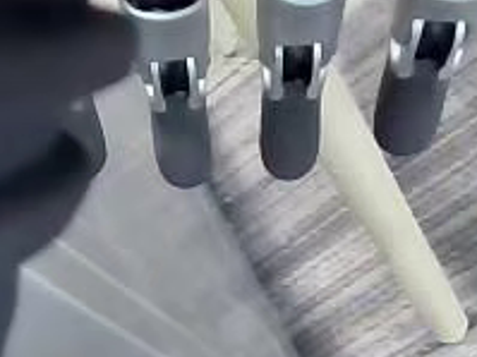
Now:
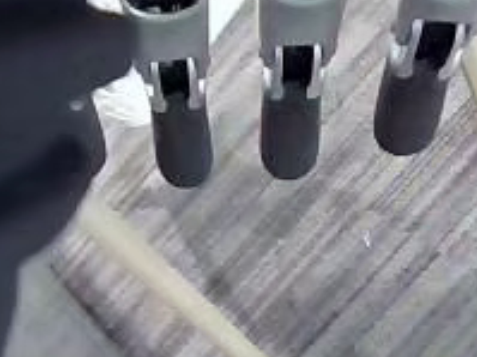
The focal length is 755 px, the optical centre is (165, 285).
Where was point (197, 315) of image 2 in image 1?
[380, 206]
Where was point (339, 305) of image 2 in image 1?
out of view
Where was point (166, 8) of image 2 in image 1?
on the gripper
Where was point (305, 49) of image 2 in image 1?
on the gripper
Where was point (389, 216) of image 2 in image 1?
out of view
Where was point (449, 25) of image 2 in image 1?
on the gripper
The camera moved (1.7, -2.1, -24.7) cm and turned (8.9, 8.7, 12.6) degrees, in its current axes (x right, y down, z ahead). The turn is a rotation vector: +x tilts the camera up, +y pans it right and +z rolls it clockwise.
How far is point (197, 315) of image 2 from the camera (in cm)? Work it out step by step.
Match in image 1: (380, 206)
Lens distortion: small
Corrected for the turn = (380, 206) rotated by (-8.9, -8.7, -12.6) degrees = (251, 292)
Disparity in x = 251 - 197 = 54 px
Pixels from centre = 251 - 165 = 86 px
Depth = (focal length * move right - pixels from centre * move ahead) / disparity = (755 * 1.7 - 86 * (-24.7)) / 54 = (1283.5 - (-2124.2)) / 54 = 3407.7 / 54 = 63.1 cm
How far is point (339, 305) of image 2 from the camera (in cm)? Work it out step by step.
Match in image 1: out of view, so can't triangulate
Depth ~ 77.5 cm
